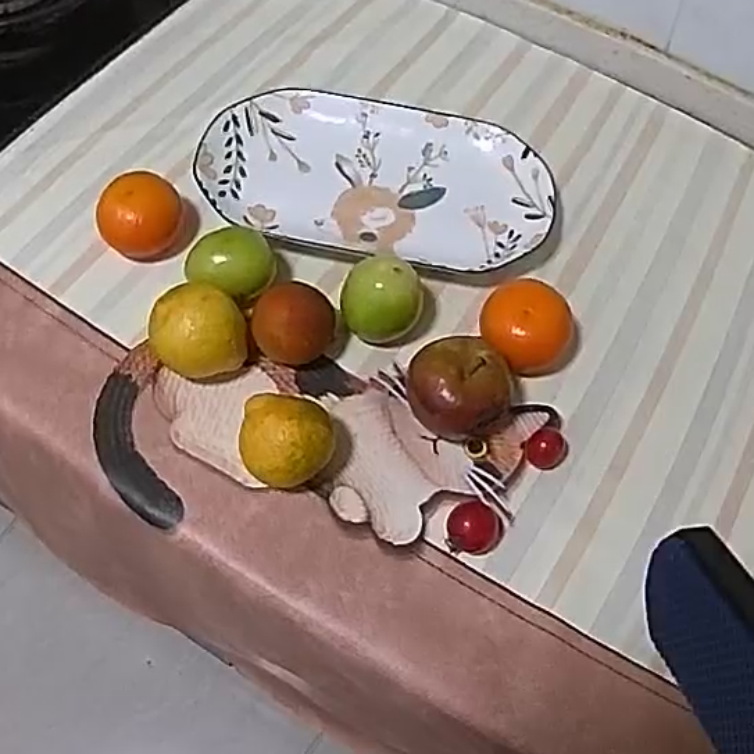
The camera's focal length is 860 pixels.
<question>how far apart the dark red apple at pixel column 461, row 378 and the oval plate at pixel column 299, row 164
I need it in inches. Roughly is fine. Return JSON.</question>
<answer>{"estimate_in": 10}</answer>
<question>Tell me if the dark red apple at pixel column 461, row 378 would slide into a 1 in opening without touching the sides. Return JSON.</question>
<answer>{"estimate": false}</answer>
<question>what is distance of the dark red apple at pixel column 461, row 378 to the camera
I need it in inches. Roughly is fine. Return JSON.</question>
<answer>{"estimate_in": 20}</answer>
